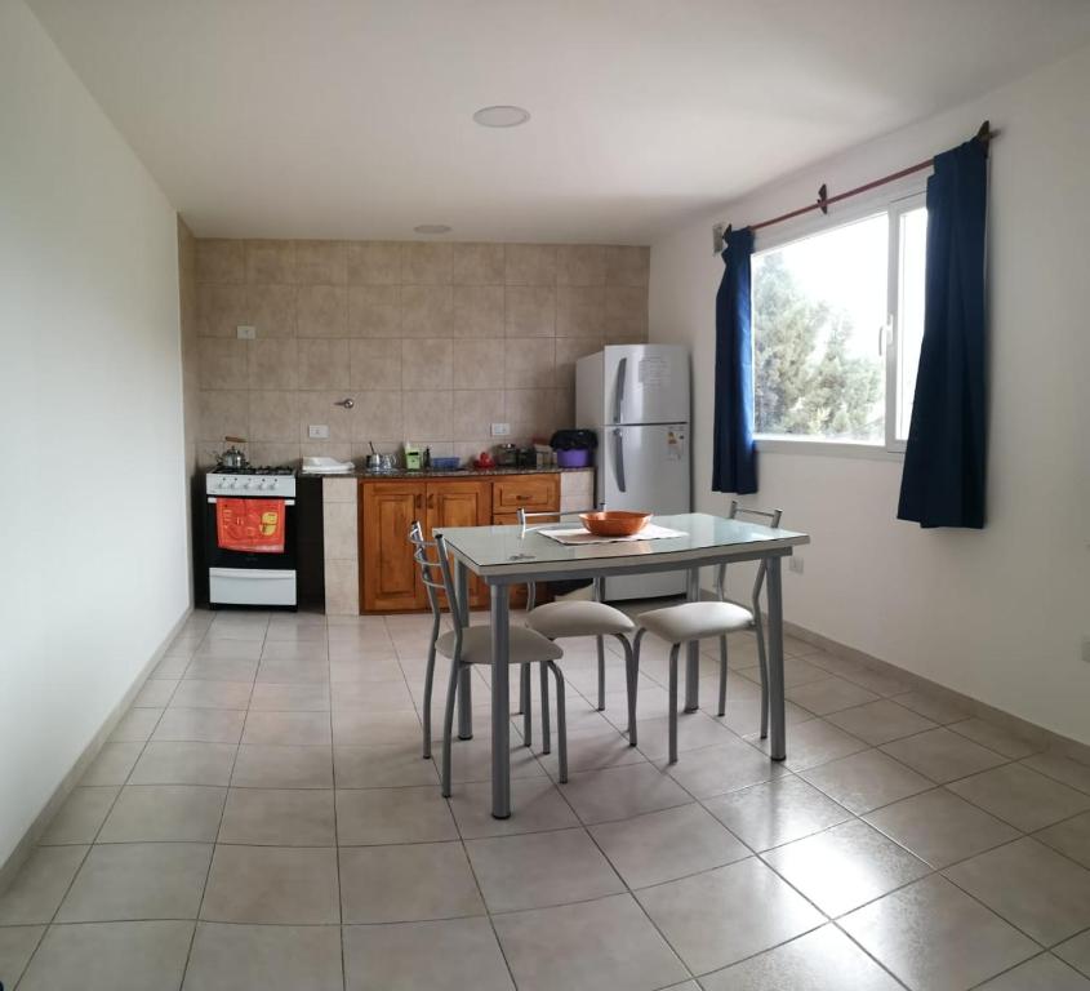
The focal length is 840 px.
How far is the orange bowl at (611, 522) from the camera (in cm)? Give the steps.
Edge pixels: (582, 520), (649, 520)
Physical span ≈ 24.0 cm
Apparent span = 649 - 582 = 67 px
Distance from the camera = focal length * physical span / apparent span = 840 * 24.0 / 67 = 300.9 cm
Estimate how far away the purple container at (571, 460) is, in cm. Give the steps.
Edge pixels: (555, 459), (591, 459)
Physical span ≈ 23.6 cm
Apparent span = 591 - 555 = 36 px
Distance from the camera = focal length * physical span / apparent span = 840 * 23.6 / 36 = 550.7 cm
